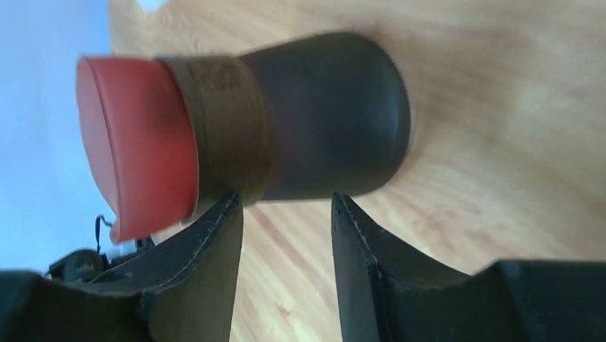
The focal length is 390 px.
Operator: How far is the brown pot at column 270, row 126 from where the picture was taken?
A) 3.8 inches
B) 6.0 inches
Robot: B
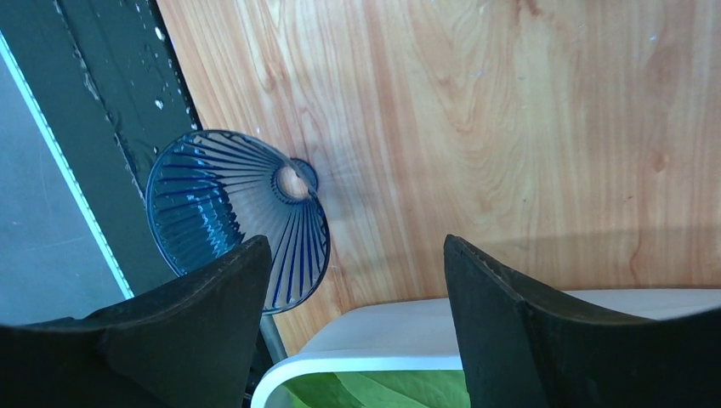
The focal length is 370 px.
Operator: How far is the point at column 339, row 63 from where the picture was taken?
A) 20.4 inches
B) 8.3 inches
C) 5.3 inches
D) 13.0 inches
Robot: B
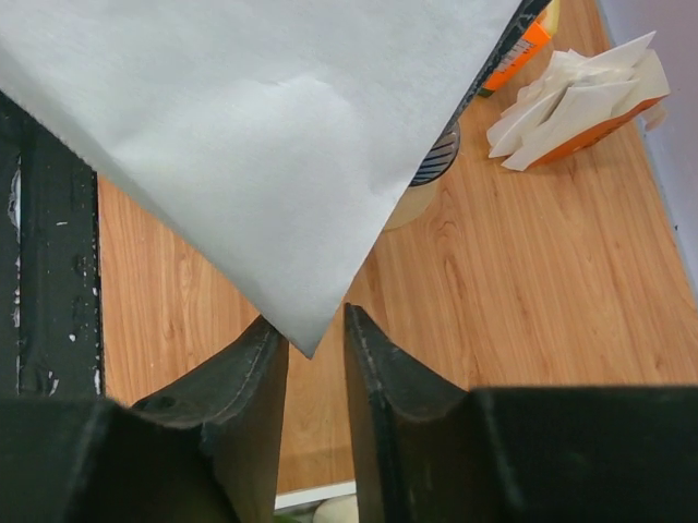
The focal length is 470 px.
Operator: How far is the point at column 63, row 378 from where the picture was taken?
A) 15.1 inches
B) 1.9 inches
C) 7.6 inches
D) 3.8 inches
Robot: A
